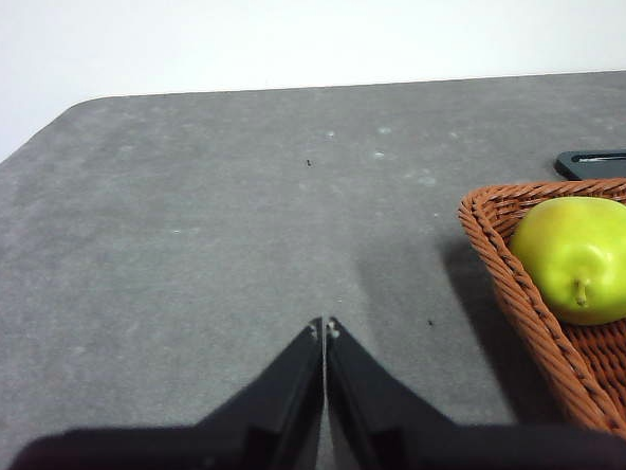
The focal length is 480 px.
The gripper tips — how far from the green pear-like fruit located at [585, 249]? Answer in centimetres. Answer in JSON.
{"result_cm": 16.4}

